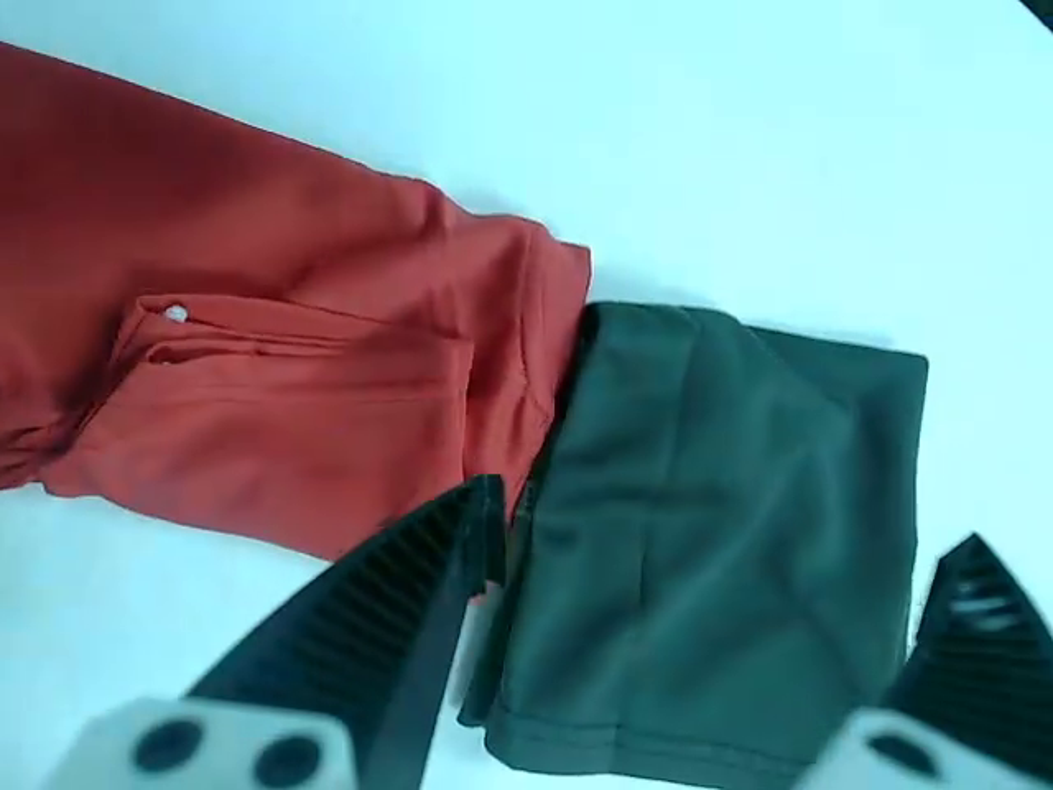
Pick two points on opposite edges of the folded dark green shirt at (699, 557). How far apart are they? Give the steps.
Actual span ≈ 15.3 cm
Edge pixels: (519, 518), (909, 604)
Apparent span = √((909 - 519)² + (604 - 518)²) = 399 px
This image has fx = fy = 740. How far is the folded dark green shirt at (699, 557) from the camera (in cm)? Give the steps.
Depth = focal length · actual span / apparent span = 740 · 15.3 / 399 = 28.4 cm
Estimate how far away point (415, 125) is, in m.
0.258
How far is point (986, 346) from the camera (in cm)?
31.7
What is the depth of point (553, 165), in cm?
27.0
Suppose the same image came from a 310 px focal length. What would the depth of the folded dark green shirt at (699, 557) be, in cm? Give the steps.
Depth = focal length · actual span / apparent span = 310 · 15.3 / 399 = 11.9 cm
